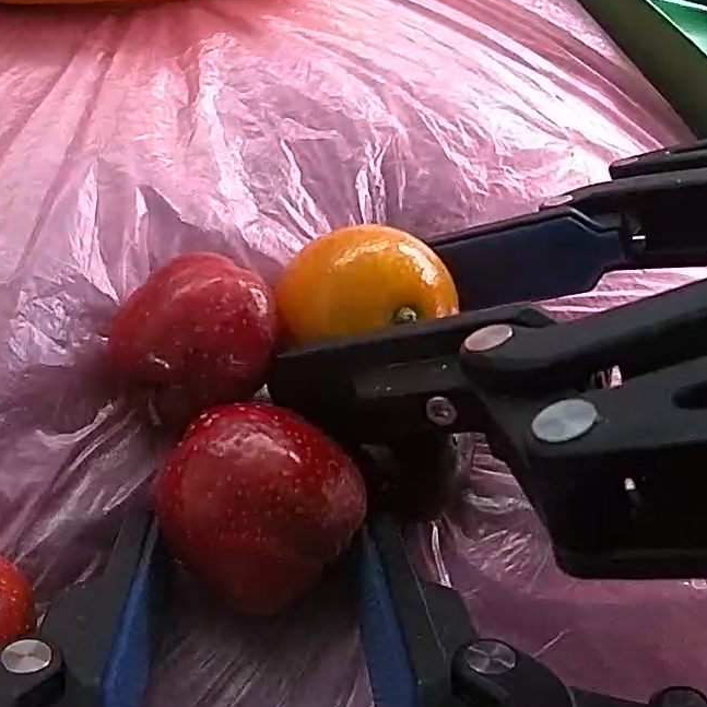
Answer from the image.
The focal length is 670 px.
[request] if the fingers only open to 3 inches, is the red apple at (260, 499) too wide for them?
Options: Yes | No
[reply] No
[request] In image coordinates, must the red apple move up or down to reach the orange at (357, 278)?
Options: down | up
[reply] up
